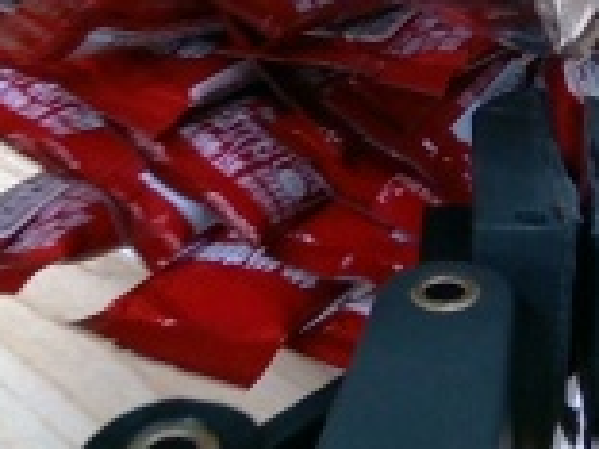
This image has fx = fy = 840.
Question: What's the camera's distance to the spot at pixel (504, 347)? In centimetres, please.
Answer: 6.6 cm

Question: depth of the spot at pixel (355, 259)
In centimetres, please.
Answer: 11.9 cm

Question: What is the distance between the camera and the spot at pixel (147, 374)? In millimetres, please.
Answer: 218 mm

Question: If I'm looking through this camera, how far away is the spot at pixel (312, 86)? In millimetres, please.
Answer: 113 mm

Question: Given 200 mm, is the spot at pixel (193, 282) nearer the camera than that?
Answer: Yes

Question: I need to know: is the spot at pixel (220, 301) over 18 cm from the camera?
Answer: No

